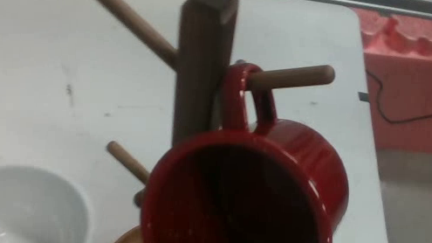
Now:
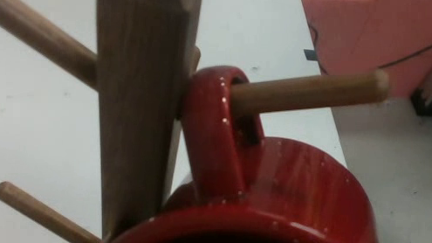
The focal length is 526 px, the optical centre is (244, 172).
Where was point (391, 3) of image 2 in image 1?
out of view
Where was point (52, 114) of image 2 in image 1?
[147, 122]
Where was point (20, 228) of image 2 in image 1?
[112, 200]
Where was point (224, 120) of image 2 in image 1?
[241, 91]
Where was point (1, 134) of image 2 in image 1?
[108, 132]
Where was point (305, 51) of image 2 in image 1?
[360, 93]
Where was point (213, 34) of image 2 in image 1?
hidden
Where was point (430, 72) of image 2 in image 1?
out of view
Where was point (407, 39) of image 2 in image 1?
out of view
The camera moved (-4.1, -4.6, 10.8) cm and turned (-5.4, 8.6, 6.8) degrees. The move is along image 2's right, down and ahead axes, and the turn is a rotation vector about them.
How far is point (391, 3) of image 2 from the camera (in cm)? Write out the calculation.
Same point in image 1: out of view, so can't triangulate
Depth by eye ≈ 116.3 cm
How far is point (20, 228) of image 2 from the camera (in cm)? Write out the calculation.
Same point in image 1: (112, 200)
Lens distortion: small
Corrected for the turn = (112, 200) rotated by (5.4, -8.6, -6.8) degrees = (26, 172)
Disparity in y = 172 − 228 = -56 px
Pixels from centre = 172 − 172 = 0 px
Depth = (focal length × move down − pixels from centre × move ahead) / disparity = (526 × (-4.6) − 0 × 10.8) / (-56) = (-2419.6 − 0) / (-56) = -2419.6 / (-56) = 43.2 cm
